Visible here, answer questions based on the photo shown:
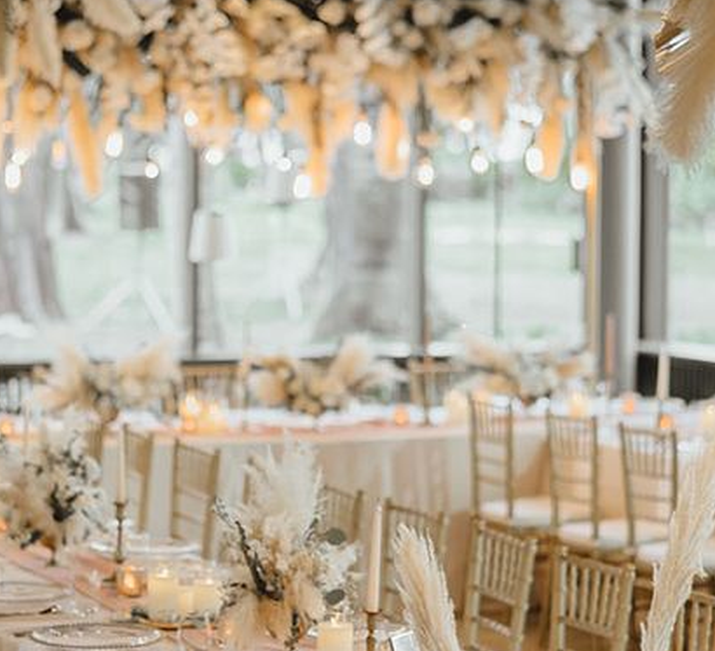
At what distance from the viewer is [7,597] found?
585 cm

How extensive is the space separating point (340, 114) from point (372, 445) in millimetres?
1628

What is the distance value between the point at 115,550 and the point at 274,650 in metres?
1.29

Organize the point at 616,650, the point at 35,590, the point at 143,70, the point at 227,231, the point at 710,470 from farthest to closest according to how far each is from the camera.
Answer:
the point at 227,231
the point at 143,70
the point at 35,590
the point at 616,650
the point at 710,470

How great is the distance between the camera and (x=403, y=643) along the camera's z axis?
4.74 m

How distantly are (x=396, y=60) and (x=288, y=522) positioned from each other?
5529 millimetres

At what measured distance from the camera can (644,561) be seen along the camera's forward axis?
30.1ft

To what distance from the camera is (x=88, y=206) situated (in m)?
12.8

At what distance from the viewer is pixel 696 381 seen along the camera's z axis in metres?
12.9

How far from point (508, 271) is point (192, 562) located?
7.56m

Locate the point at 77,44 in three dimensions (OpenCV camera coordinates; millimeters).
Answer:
(-1211, -1216, 9257)

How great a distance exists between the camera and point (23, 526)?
6259mm

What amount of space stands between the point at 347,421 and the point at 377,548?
19.6 ft

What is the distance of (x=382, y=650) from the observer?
5.01 metres

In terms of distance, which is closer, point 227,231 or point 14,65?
point 14,65

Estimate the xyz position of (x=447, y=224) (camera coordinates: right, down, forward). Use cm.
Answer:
(56, -63, 1340)

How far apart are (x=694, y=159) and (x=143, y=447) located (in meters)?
7.64

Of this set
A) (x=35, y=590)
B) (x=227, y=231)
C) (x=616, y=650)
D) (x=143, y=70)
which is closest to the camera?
(x=616, y=650)

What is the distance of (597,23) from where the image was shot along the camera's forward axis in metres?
10.2

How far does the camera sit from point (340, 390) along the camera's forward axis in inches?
403

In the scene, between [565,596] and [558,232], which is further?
[558,232]

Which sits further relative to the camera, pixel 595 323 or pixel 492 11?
pixel 595 323

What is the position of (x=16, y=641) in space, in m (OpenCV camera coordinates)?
(-0.85, 0.79, 5.37)
